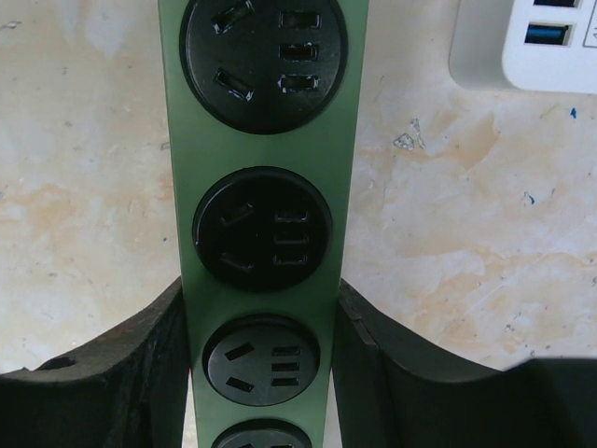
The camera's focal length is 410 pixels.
- If the aim is to nudge the white power strip at pixel [550, 46] so it ends up further from the dark green power strip at pixel [262, 56], should the gripper contact the white power strip at pixel [550, 46] on its right or left side from the camera's perspective?
(A) left
(B) right
- (A) left
- Suppose you trimmed away the right half of the picture. Would most of the white power strip at pixel [550, 46] remain?
(A) yes
(B) no
- (B) no
